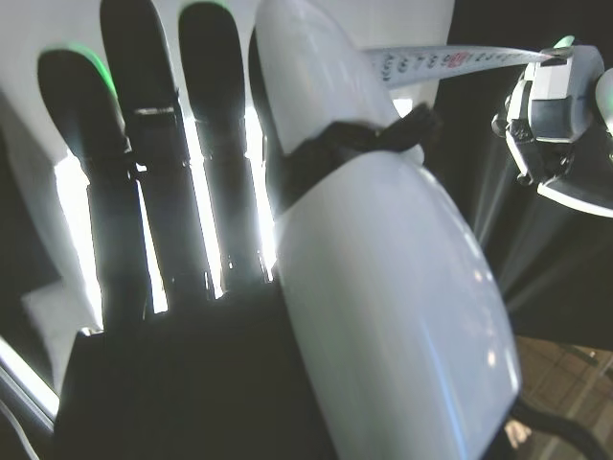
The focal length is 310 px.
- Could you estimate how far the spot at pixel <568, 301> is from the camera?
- Roughly 30.1 in.
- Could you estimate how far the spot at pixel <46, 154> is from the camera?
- Roughly 10.2 in.
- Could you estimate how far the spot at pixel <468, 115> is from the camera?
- Roughly 25.4 in.
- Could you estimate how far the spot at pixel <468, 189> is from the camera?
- Roughly 28.8 in.
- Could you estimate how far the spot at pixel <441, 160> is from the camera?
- Roughly 27.9 in.
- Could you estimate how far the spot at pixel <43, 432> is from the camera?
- Roughly 11.3 in.
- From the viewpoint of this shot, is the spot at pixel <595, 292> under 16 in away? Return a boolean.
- false
